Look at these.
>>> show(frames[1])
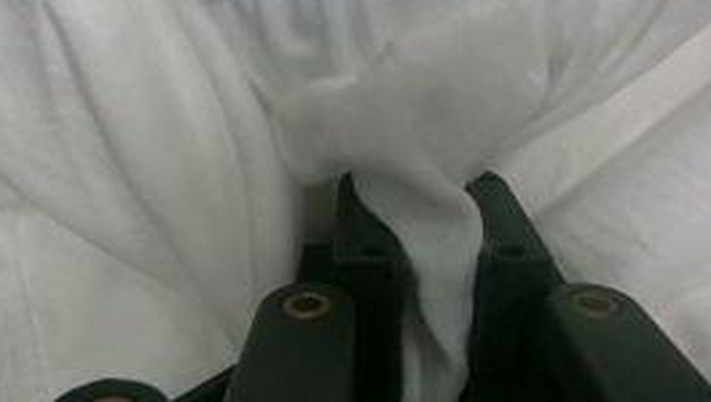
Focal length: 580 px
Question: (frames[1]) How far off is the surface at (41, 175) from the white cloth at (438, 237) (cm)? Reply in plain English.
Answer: Best guess: 8.1 cm.

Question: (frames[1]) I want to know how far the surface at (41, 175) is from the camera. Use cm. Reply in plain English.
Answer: Maybe 11.6 cm.

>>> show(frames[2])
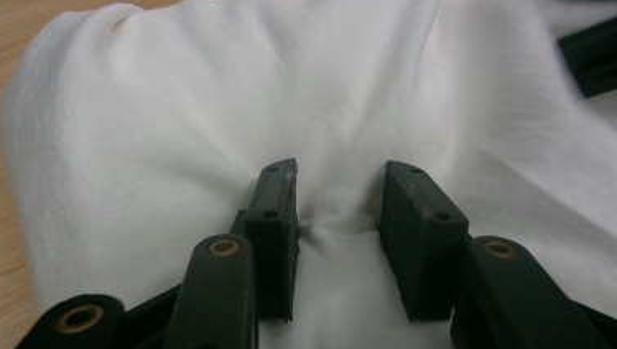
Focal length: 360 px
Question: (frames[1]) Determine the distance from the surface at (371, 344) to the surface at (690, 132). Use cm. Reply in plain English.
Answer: About 8.0 cm, straight-line.

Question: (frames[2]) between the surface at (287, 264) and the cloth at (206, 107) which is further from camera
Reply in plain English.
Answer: The more distant is the cloth at (206, 107).

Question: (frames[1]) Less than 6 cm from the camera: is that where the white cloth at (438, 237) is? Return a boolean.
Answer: False

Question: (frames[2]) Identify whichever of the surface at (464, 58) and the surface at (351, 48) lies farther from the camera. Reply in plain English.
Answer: The surface at (464, 58).

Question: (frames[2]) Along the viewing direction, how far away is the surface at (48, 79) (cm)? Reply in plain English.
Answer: Around 12.3 cm.

